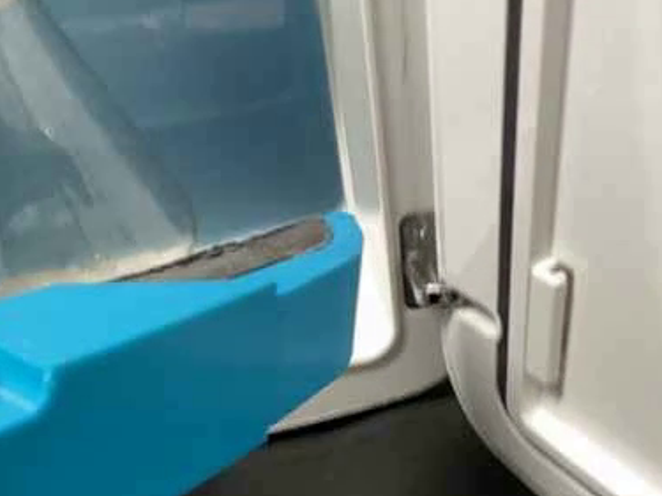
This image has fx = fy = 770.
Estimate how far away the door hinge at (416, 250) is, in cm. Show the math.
Actual span ~ 2.7 cm
Edges: (406, 215), (433, 305)
Span in the image = sqrt((433 - 406)**2 + (305 - 215)**2) = 94 px
Depth = focal length * actual span / span in the image = 770 * 2.7 / 94 = 22.1 cm
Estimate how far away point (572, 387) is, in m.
0.19
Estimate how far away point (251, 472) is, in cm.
25.0
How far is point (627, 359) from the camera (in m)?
0.17
